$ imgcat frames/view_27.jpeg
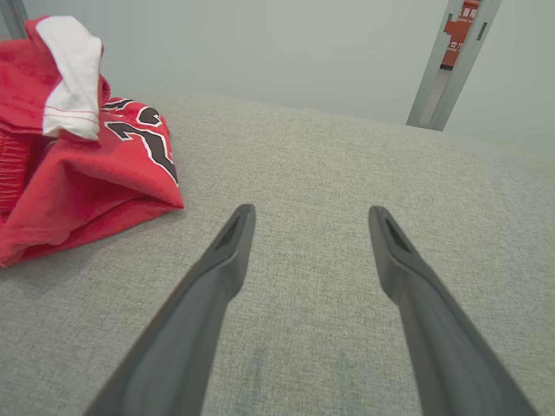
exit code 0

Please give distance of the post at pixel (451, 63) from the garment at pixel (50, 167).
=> 29.0 inches.
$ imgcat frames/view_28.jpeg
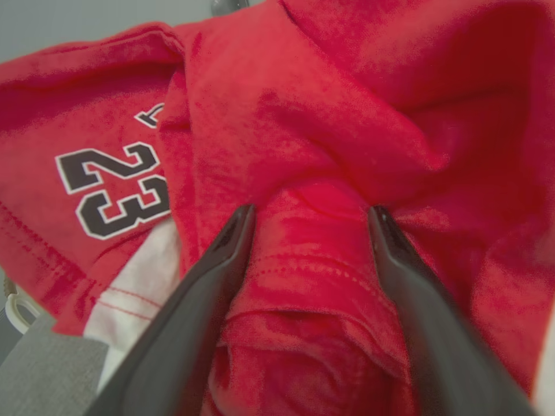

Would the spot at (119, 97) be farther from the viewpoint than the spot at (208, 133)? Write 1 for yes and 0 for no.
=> 1
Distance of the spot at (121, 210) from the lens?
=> 4.4 inches.
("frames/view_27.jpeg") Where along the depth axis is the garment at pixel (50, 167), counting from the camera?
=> 6.4 inches.
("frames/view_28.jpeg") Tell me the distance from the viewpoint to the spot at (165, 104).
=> 4.8 inches.
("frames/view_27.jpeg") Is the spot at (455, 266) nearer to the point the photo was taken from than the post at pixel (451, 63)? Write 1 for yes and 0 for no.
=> 1
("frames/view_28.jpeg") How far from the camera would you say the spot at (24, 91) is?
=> 4.4 inches.
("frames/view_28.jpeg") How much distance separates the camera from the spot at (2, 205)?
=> 4.1 inches.
